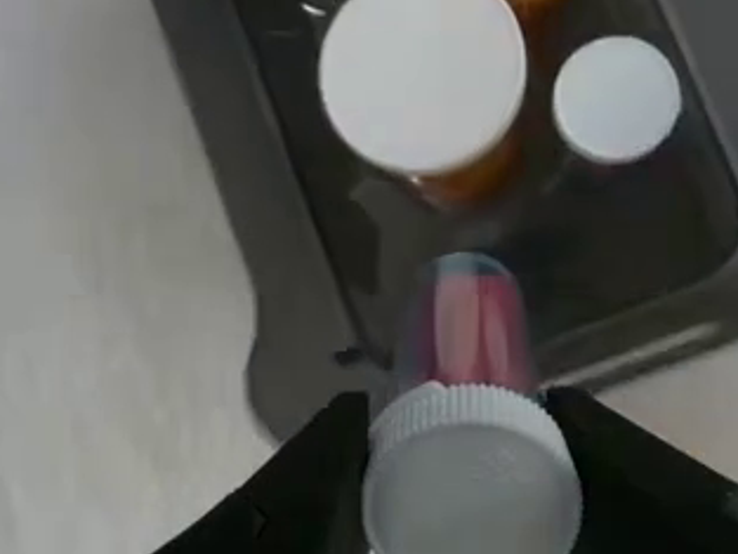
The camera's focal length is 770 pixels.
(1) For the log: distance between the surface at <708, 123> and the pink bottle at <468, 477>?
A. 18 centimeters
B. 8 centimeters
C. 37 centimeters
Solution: A
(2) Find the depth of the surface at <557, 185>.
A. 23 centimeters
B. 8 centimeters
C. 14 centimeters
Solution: A
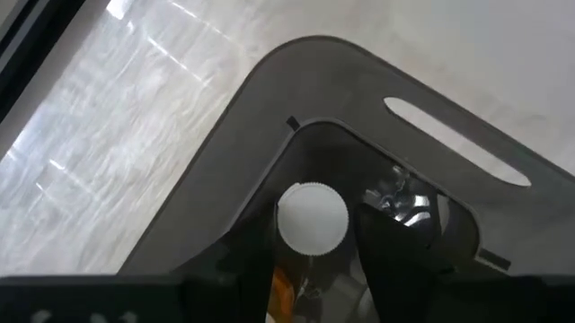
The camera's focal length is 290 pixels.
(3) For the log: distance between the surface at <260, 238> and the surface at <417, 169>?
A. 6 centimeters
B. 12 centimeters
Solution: B
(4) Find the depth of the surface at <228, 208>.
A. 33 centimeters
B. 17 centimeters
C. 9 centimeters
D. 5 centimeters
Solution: B
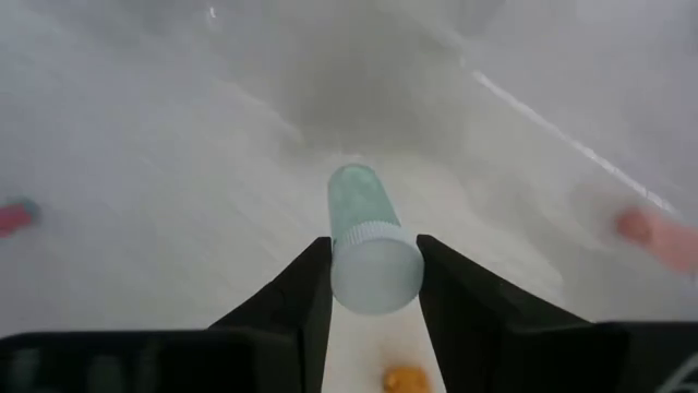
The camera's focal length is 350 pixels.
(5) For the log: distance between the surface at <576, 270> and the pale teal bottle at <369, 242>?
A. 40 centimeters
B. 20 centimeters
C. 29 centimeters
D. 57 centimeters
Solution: B
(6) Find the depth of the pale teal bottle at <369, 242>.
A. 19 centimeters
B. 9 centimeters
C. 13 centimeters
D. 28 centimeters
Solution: B
